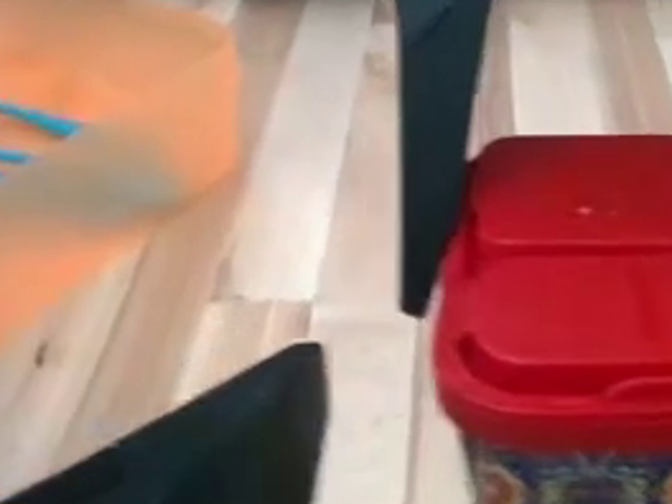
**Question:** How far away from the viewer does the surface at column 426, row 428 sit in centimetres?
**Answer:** 30.2

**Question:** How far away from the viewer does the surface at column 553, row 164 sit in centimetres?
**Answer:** 11.7

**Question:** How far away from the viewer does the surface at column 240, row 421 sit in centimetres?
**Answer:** 8.2

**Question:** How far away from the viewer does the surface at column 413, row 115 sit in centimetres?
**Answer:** 11.3

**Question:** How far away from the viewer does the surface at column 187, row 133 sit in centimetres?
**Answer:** 40.7

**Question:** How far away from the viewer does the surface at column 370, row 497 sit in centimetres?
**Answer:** 28.4

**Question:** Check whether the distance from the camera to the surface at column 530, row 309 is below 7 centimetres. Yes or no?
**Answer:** no

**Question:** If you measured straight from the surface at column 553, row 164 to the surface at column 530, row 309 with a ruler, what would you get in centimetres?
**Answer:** 3.5

